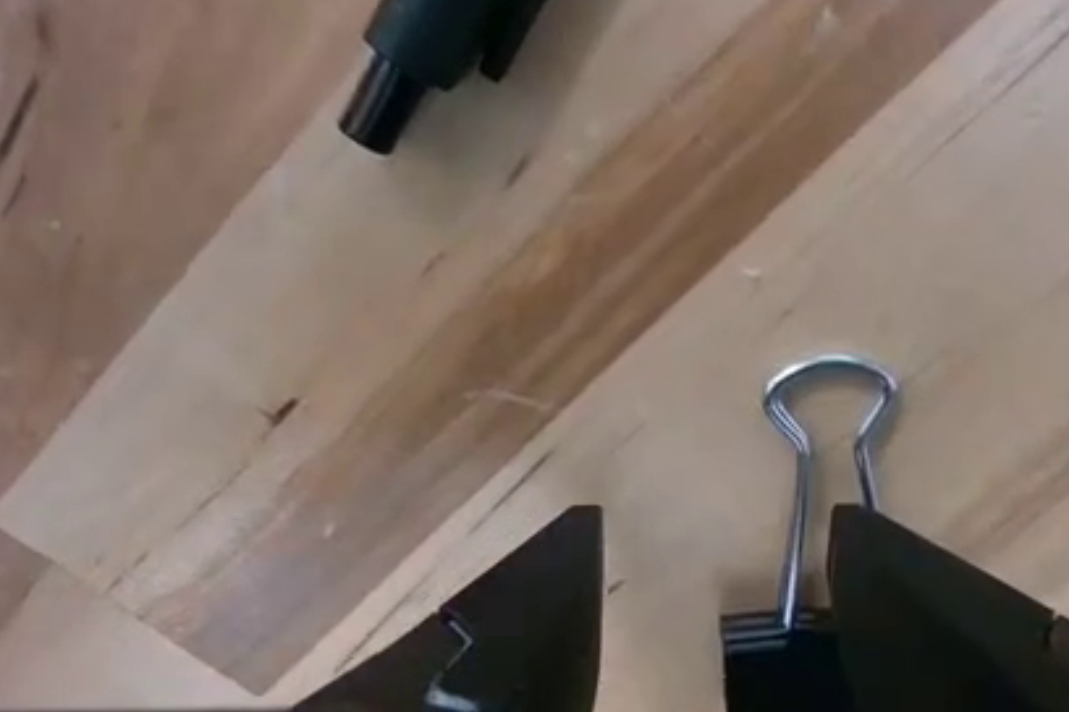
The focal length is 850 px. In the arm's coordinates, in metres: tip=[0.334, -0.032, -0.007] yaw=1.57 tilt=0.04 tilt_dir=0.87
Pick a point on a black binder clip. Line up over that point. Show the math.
Black binder clip: at (789, 671)
Where the gripper would land: (728, 523)
Gap right in the image ≈ 0.008 m
Gap up in the image ≈ -0.018 m
Image right, in the arm's axes = (cos(yaw), sin(yaw)) = (cos(1.57), sin(1.57)) = (0.001, 1.000)
Image up, in the arm's axes = (-sin(yaw), cos(yaw)) = (-1.000, 0.001)
Move = gap right × image right + gap up × image up = 0.008 × (0.001, 1.000) + (-0.018) × (-1.000, 0.001) = (0.018, 0.008) m
New position = tip + move = (0.334, -0.032) + (0.018, 0.008) = (0.352, -0.024) m
Length of the move = √(0.018² + 0.008²) = 0.01970 m
Lined up before moving (within 0.02 m)? 0.01970 < 0.02, so yes
